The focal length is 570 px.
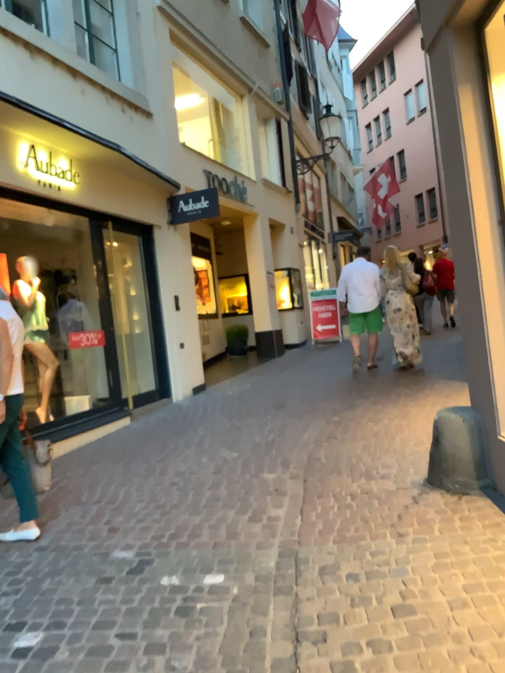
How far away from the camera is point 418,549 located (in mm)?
2725

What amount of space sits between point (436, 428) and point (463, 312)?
72 centimetres

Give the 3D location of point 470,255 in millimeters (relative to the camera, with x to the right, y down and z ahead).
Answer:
(1256, -425, 3238)

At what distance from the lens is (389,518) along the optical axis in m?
3.12

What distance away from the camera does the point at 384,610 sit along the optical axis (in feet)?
7.46

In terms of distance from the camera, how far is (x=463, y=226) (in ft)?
10.5

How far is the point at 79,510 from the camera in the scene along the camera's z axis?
3.73 meters

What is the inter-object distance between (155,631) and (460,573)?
52.1 inches

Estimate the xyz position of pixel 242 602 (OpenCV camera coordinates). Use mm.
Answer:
(-41, 1188, 2461)

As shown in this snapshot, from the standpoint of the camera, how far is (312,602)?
7.87 ft

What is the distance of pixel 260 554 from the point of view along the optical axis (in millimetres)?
2887

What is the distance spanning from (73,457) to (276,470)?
192 centimetres

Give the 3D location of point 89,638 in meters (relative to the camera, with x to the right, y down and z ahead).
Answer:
(-0.65, 1.24, 2.26)

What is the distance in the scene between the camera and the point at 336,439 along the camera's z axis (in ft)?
15.8

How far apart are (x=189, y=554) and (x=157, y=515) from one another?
24.6 inches

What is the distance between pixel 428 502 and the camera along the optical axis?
3.25m
